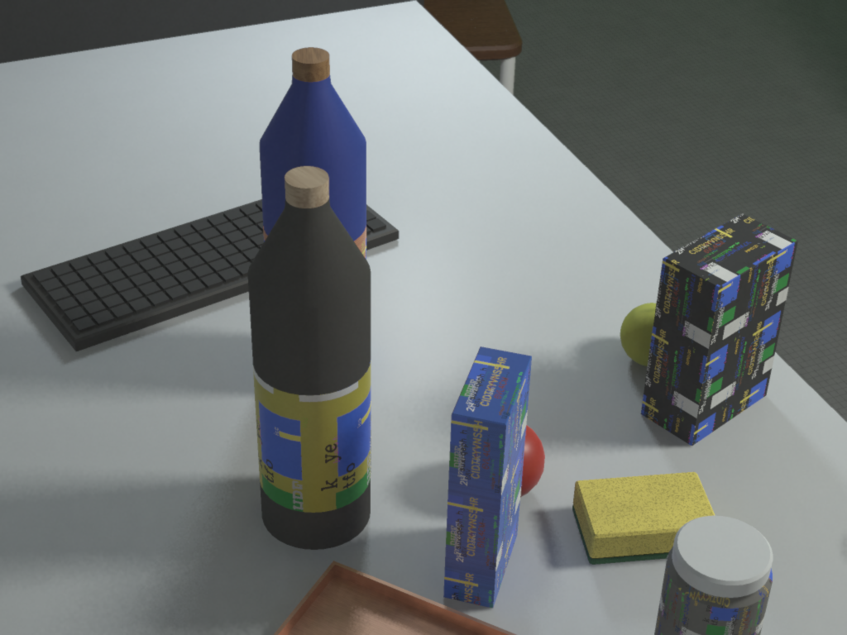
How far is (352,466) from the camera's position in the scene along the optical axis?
1102 mm

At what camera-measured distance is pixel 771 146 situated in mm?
3456

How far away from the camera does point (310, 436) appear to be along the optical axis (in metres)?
1.07

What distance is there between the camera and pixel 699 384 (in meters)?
1.21

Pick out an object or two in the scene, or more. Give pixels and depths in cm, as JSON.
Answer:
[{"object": "bottle", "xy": [312, 370], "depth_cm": 103.2}, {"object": "box", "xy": [485, 475], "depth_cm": 101.5}]

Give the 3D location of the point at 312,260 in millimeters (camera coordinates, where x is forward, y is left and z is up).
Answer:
(996, 77, 39)

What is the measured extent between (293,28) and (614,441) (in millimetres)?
897

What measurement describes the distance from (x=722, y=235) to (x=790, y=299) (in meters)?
1.79

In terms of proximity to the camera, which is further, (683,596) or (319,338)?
(319,338)

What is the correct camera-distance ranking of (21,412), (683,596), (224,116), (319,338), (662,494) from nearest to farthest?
(683,596)
(319,338)
(662,494)
(21,412)
(224,116)

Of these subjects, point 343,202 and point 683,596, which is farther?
point 343,202

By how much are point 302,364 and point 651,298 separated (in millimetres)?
508

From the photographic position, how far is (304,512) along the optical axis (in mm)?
1113

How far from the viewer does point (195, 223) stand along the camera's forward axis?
4.887 feet

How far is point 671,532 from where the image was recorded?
3.669 feet

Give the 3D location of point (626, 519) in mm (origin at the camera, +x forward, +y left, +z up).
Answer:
(1126, -158, -157)

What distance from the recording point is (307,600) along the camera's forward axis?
1.07 metres

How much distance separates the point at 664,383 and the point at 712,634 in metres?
0.34
